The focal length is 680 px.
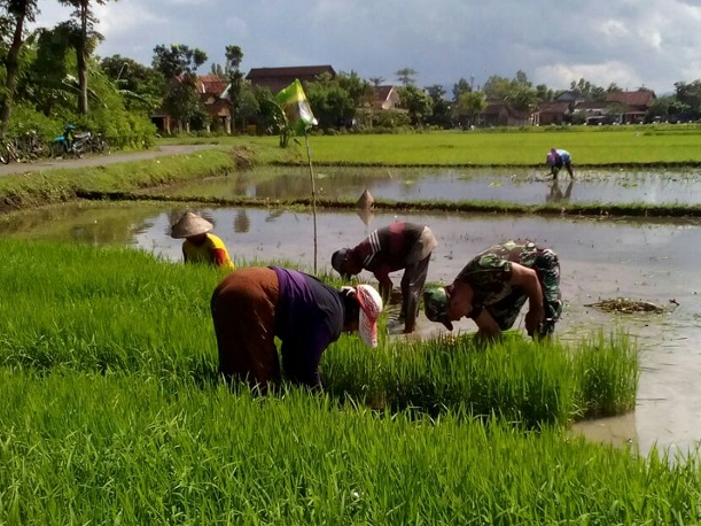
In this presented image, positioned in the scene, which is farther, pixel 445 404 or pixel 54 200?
pixel 54 200

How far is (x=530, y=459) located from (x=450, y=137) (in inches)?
1458

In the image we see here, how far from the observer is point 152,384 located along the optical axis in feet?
10.4

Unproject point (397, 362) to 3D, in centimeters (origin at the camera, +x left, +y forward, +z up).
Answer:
(-26, 367, -54)

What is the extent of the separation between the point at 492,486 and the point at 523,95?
69396 mm

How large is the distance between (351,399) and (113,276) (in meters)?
3.03

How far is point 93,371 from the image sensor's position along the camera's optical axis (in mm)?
3674

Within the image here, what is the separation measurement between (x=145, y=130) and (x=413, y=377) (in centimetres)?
2373

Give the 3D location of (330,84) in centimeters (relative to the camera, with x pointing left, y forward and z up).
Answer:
(133, 4641, 1224)

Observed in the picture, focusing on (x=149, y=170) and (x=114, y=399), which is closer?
(x=114, y=399)

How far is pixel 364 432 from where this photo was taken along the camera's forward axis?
2525 mm

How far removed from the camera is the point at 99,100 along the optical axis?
24.6 m

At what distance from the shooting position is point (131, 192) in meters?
16.0

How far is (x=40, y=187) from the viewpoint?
14.2m

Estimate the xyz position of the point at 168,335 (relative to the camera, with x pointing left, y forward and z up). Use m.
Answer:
(1.05, 3.91, -0.42)

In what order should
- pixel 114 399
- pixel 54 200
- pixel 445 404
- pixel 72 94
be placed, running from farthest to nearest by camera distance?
pixel 72 94 > pixel 54 200 > pixel 445 404 > pixel 114 399

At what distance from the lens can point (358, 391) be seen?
3701 millimetres

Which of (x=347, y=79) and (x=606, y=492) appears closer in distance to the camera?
(x=606, y=492)

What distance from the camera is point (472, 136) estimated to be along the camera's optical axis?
39.1 meters

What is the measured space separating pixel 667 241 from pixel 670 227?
1272 mm

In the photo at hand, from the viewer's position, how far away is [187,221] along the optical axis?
16.3 ft

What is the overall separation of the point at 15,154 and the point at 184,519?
59.2 ft

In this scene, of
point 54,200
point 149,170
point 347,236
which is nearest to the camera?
point 347,236
